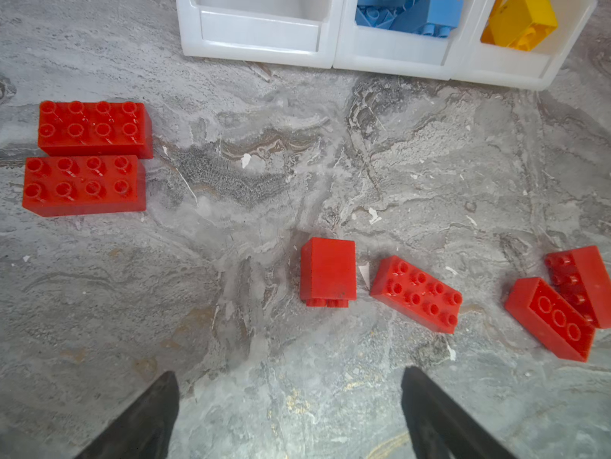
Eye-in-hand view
depth of the spot at 464,404
(in cm) Tell me briefly.
About 20.9 cm.
distance from camera to the spot at 114,224, in cm? Tell me briefly.
Somewhere near 17.5 cm.
Are the camera and the spot at 118,116 separated by more than 30 cm? Yes or no?
No.
Please compare the spot at 13,192 and the spot at 512,300 and say which is nearer to the camera. Answer in a sentence.
It looks like the spot at 13,192 is nearer.
How far does the spot at 321,121 lie from the point of view of this shot, in cm? Answer in a sentence.
I'd estimate 24.1 cm.
depth from camera for the spot at 107,72
(in cm) Answer in a sentence.
That's 20.1 cm.
The spot at 107,72 is how far from the spot at 13,192, in cm? Answer in a sentence.
They're about 10.9 cm apart.
Can you measure the spot at 321,121 to the spot at 512,300, in cm? Tell me briefly.
Around 22.5 cm, point to point.
